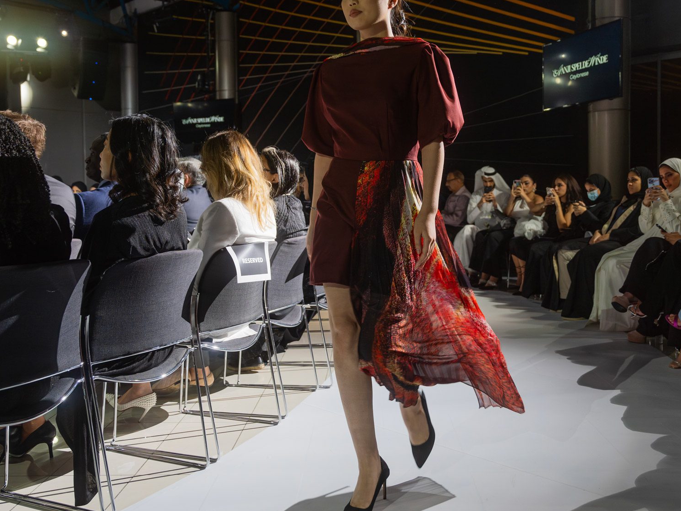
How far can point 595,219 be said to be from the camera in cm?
520

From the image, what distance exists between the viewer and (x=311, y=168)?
10224 mm

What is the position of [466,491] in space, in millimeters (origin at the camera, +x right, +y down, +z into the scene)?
(362, 673, 1871)

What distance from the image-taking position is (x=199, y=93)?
35.8ft

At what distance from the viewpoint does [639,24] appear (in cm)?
640

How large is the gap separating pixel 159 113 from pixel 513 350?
9.87m

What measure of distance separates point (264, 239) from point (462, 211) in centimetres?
441

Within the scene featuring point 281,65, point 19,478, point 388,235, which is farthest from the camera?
point 281,65

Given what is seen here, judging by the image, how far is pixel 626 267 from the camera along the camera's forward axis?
13.2 ft

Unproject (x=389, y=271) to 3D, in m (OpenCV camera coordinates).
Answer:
(0.13, 0.04, 1.65)

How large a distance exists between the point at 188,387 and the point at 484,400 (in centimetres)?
171

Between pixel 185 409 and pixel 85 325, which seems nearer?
pixel 85 325

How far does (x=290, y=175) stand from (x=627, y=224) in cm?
247

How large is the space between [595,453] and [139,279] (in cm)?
154

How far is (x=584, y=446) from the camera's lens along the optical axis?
218cm

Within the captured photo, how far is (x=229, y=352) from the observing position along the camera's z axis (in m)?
3.45

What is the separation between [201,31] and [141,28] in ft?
5.30

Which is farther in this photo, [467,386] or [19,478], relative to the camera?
[467,386]

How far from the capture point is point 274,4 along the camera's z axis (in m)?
9.98

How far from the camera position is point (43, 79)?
1101 centimetres

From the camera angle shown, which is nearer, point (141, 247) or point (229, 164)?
point (141, 247)

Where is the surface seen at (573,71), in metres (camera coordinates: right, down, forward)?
(2.25, -1.77, 6.13)

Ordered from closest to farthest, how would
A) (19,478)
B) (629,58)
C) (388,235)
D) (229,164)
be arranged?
(388,235)
(19,478)
(229,164)
(629,58)
